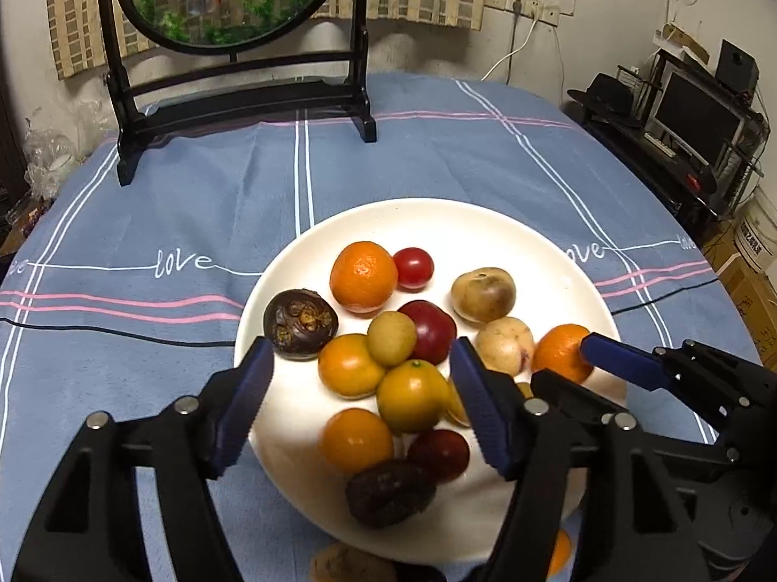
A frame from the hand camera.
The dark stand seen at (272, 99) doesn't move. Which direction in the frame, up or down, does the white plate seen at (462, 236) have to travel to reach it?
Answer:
up
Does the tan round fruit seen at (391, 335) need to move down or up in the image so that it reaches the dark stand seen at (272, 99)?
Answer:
up
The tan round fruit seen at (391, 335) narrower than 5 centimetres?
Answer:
yes
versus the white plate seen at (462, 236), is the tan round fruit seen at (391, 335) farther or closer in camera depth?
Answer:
closer
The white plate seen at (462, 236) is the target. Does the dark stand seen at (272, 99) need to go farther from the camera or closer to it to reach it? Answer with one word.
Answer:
closer
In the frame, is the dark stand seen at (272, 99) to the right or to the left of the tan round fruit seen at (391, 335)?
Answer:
left
